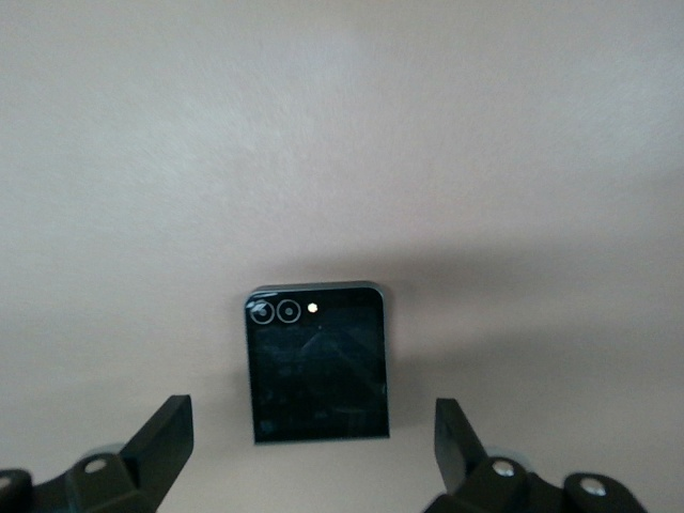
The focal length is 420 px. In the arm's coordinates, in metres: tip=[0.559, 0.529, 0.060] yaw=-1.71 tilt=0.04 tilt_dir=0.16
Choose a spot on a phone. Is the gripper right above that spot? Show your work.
Phone: pixel (314, 333)
Going straight down, the gripper lands at: (323, 369)
Gap right in the image ≈ -0.004 m
Gap up in the image ≈ 0.019 m
Image right, in the arm's axes = (cos(yaw), sin(yaw)) = (cos(-1.71), sin(-1.71)) = (-0.139, -0.990)
Image up, in the arm's axes = (-sin(yaw), cos(yaw)) = (0.990, -0.139)
Move = gap right · image right + gap up · image up = -0.004 · (-0.139, -0.990) + 0.019 · (0.990, -0.139) = (0.019, 0.001) m
New position = tip + move = (0.559, 0.529) + (0.019, 0.001) = (0.578, 0.530) m
Length of the move = √(0.019² + 0.001²) = 0.019 m
Lined up (within 0.02 m)? 0.019 < 0.02, so yes
